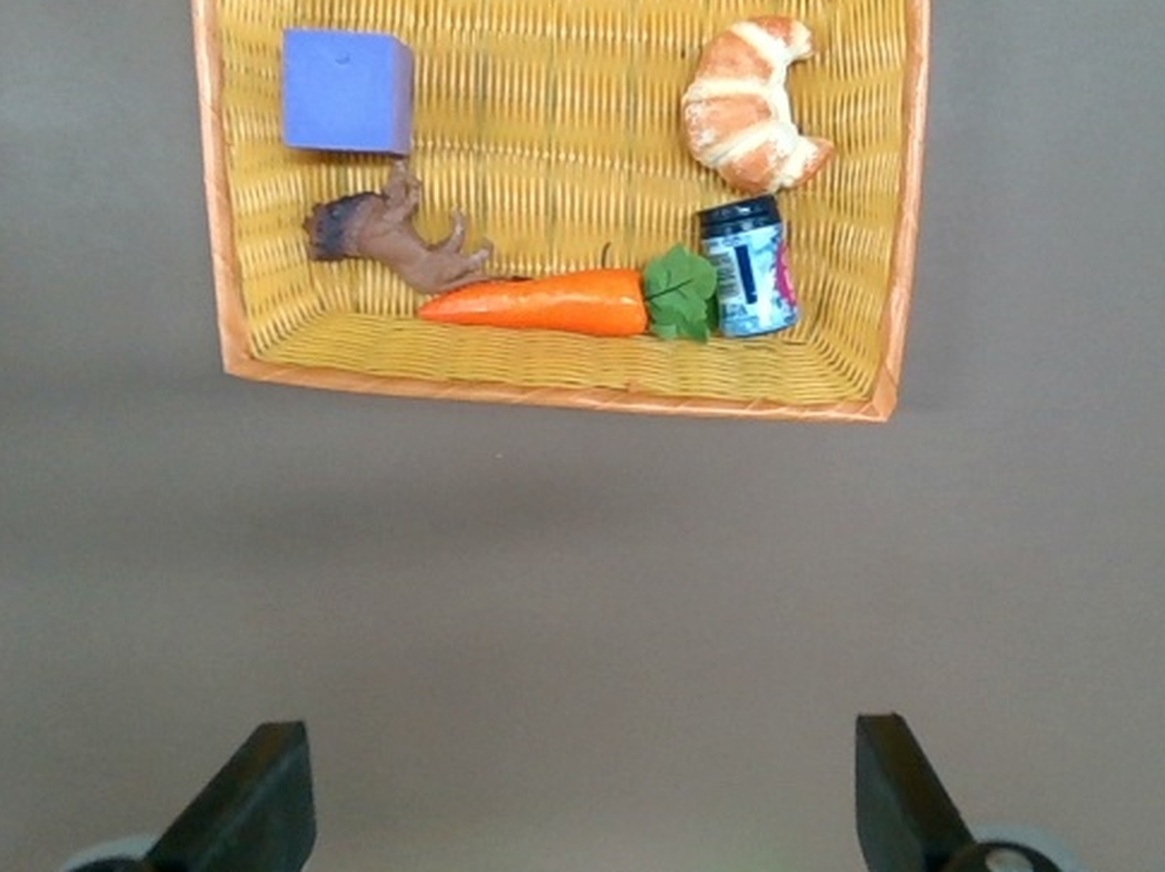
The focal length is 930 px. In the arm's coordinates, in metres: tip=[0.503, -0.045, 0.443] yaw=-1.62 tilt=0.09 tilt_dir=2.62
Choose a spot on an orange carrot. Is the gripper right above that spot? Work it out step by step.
Orange carrot: pixel (598, 300)
Spot straight below the gripper: (651, 361)
Offset right in the picture ≈ -0.032 m
Offset up in the picture ≈ 0.037 m
Picture right, in the arm's axes = (cos(yaw), sin(yaw)) = (cos(-1.62), sin(-1.62)) = (-0.049, -0.999)
Picture up, in the arm's axes = (-sin(yaw), cos(yaw)) = (0.999, -0.049)
Move = offset right * picture right + offset up * picture up = -0.032 * (-0.049, -0.999) + 0.037 * (0.999, -0.049) = (0.039, 0.030) m
Goal = tip + move = (0.503, -0.045) + (0.039, 0.030) = (0.542, -0.015) m
Length of the move = sqrt(0.039^2 + 0.030^2) = 0.049 m
Lined up (within 0.02 m)? 0.049 >= 0.02, so no
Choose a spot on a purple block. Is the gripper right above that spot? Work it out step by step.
Purple block: pixel (346, 80)
Spot straight below the gripper: (651, 361)
Offset right in the picture ≈ -0.162 m
Offset up in the picture ≈ 0.161 m
Picture right, in the arm's axes = (cos(yaw), sin(yaw)) = (cos(-1.62), sin(-1.62)) = (-0.049, -0.999)
Picture up, in the arm's axes = (-sin(yaw), cos(yaw)) = (0.999, -0.049)
Move = offset right * picture right + offset up * picture up = -0.162 * (-0.049, -0.999) + 0.161 * (0.999, -0.049) = (0.169, 0.154) m
Goal = tip + move = (0.503, -0.045) + (0.169, 0.154) = (0.672, 0.109) m
Length of the move = sqrt(0.169^2 + 0.154^2) = 0.229 m
Lined up (within 0.02 m)? 0.229 >= 0.02, so no
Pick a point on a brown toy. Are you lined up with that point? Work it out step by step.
Brown toy: pixel (367, 223)
Spot straight below the gripper: (651, 361)
Offset right in the picture ≈ -0.166 m
Offset up in the picture ≈ 0.084 m
Picture right, in the arm's axes = (cos(yaw), sin(yaw)) = (cos(-1.62), sin(-1.62)) = (-0.049, -0.999)
Picture up, in the arm's axes = (-sin(yaw), cos(yaw)) = (0.999, -0.049)
Move = offset right * picture right + offset up * picture up = -0.166 * (-0.049, -0.999) + 0.084 * (0.999, -0.049) = (0.092, 0.162) m
Goal = tip + move = (0.503, -0.045) + (0.092, 0.162) = (0.595, 0.117) m
Length of the move = sqrt(0.092^2 + 0.162^2) = 0.186 m
Lined up (within 0.02 m)? 0.186 >= 0.02, so no
